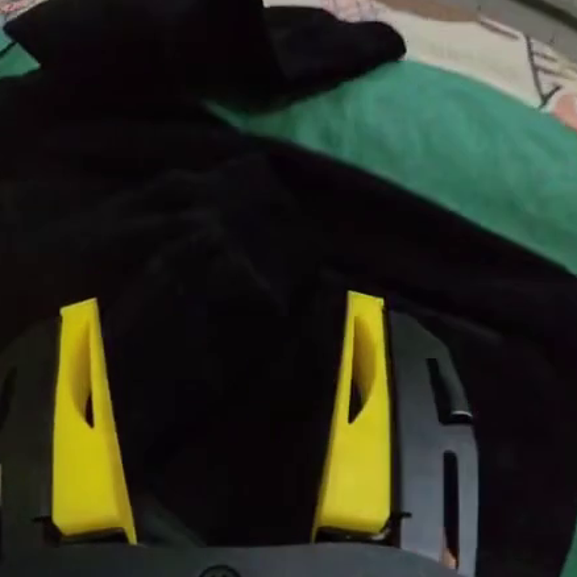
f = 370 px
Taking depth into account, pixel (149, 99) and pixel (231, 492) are thirty-three centimetres apart.
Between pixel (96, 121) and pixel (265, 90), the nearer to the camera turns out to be pixel (96, 121).
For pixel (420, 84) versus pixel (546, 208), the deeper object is pixel (420, 84).
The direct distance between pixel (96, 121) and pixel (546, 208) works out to forty-three centimetres.
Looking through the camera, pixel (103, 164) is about twenty-eight centimetres away.
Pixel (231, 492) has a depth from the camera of nineteen centimetres.
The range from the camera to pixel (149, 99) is thirty centimetres.
